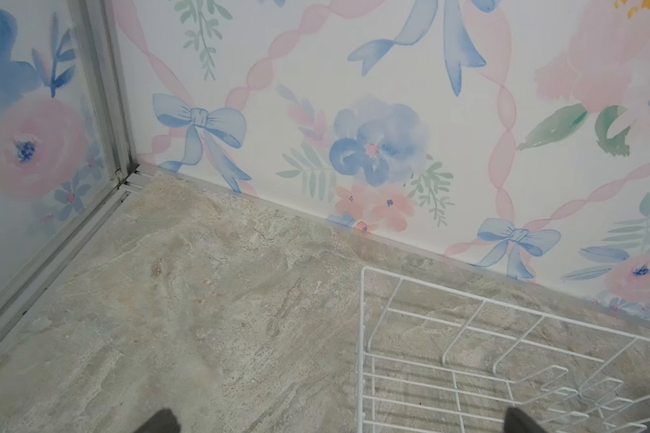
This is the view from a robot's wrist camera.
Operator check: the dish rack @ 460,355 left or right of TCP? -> right
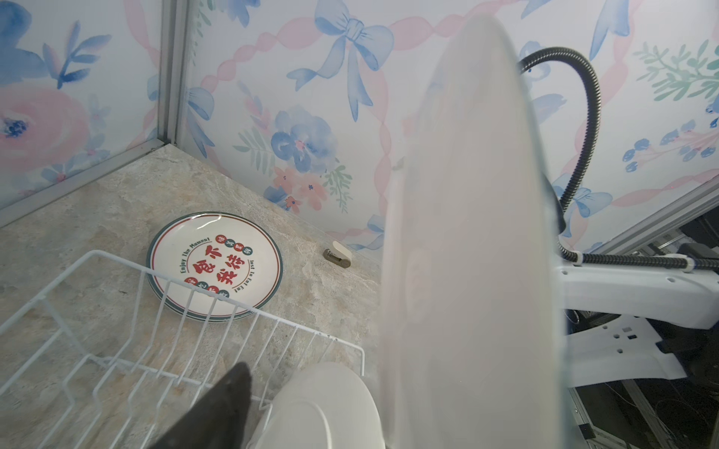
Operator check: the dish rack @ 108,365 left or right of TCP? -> left
